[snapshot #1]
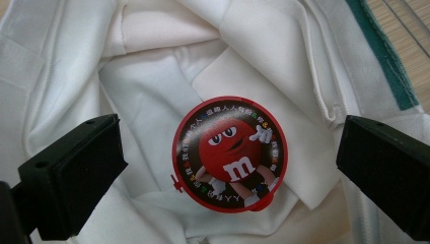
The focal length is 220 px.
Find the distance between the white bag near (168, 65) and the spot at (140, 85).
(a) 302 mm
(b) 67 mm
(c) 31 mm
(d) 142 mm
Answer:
c
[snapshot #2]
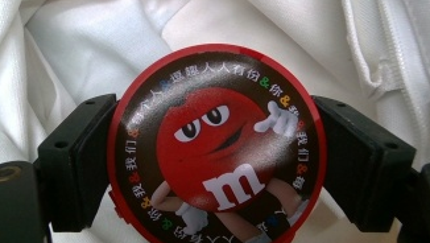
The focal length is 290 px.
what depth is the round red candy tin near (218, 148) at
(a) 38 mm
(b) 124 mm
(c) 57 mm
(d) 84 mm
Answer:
d
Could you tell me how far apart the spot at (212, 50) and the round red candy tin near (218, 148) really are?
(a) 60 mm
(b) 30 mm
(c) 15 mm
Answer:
b
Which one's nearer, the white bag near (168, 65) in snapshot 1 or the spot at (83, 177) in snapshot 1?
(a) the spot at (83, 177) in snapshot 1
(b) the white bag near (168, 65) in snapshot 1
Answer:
a
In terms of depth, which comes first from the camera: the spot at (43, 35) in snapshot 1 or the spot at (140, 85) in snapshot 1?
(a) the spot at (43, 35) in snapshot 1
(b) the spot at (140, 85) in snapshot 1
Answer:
a
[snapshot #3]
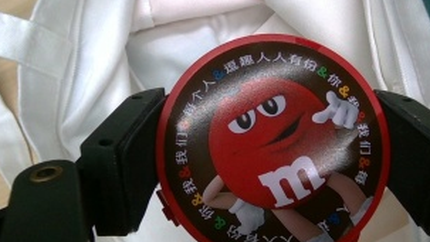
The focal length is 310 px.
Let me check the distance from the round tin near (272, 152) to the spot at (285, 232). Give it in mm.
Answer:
21 mm
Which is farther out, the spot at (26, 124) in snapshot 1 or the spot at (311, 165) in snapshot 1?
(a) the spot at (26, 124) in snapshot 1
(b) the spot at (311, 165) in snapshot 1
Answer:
b
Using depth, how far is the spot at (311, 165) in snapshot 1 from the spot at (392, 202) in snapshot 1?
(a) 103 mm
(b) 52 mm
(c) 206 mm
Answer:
a
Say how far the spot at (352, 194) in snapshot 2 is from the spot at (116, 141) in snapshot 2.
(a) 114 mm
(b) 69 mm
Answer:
b
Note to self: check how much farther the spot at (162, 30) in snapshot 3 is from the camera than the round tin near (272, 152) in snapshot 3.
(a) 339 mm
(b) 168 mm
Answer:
b
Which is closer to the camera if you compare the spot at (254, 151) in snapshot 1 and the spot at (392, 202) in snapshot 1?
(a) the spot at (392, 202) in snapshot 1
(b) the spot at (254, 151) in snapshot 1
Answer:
a
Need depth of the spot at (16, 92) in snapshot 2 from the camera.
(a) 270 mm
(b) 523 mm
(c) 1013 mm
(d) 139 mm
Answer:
d
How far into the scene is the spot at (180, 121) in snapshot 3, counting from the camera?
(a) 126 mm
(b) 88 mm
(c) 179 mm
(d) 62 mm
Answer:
b
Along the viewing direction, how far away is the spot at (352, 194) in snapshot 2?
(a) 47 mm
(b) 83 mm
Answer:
b
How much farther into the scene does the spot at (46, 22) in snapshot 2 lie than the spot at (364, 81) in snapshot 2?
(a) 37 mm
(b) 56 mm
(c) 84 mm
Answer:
b
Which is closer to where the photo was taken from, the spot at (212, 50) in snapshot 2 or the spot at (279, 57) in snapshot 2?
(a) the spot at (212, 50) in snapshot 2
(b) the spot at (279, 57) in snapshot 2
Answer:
a
